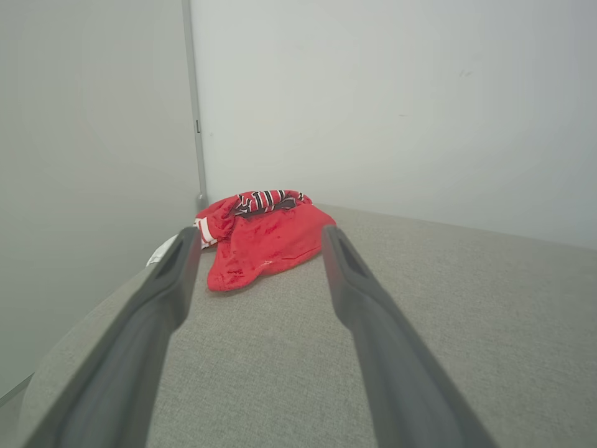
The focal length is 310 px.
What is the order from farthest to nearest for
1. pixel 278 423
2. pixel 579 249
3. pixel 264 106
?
pixel 264 106 → pixel 579 249 → pixel 278 423

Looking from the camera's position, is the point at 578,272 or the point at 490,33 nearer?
the point at 578,272

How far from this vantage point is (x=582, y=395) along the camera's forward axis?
253 millimetres

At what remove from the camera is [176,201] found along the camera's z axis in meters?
0.841

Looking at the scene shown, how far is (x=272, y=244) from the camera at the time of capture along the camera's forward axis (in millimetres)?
409

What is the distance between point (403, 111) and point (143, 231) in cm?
68.8

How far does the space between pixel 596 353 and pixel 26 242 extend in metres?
0.784

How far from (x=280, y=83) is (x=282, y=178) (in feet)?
0.817

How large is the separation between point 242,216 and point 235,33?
0.557 meters

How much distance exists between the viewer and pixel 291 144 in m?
0.805

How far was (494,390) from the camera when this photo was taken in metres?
0.257

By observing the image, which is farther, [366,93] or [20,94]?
[366,93]

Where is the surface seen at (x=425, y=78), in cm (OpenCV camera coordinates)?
(26.7, -30.9, 64.9)

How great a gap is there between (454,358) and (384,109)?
0.569 metres

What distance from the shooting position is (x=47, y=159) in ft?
1.621

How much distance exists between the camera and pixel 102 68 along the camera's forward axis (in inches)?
21.98

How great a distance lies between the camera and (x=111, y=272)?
2.194ft

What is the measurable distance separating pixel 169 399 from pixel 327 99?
0.683 metres

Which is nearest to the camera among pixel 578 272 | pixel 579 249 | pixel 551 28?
pixel 578 272

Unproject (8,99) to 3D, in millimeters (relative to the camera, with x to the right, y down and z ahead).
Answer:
(-459, -198, 419)

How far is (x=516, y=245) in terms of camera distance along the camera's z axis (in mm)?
475

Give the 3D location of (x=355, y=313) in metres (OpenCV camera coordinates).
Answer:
(0.014, 0.022, 0.077)

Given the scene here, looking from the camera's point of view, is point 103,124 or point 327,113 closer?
point 103,124
